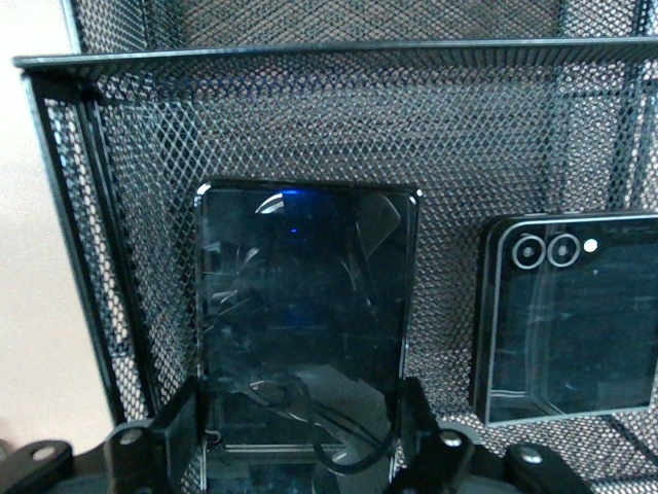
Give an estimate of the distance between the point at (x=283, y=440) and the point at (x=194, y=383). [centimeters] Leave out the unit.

4.1

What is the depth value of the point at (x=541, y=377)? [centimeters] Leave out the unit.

15.1

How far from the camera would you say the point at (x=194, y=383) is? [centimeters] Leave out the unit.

14.3

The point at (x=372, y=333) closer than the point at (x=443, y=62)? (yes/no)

no

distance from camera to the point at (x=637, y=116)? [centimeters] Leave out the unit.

20.8

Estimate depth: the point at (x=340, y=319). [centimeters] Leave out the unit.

14.7

